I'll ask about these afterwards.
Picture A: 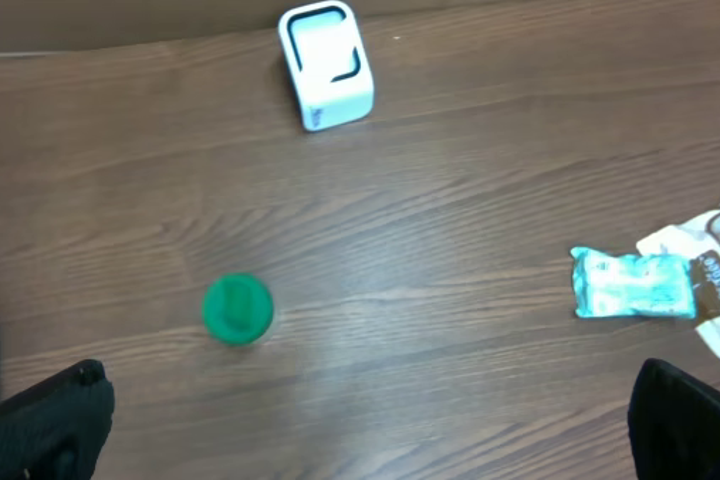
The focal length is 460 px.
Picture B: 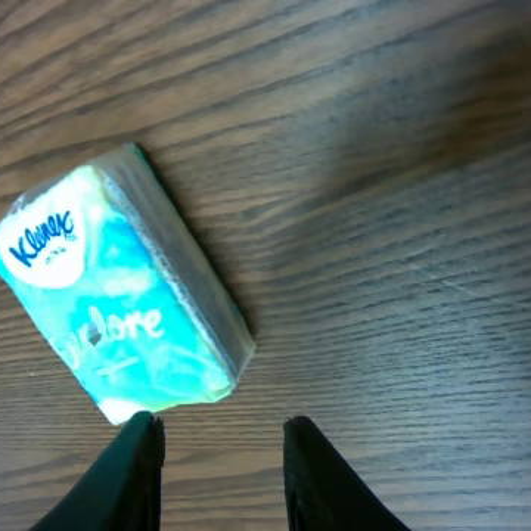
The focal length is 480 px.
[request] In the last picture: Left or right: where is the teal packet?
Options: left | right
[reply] left
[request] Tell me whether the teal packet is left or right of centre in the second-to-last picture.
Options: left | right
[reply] right
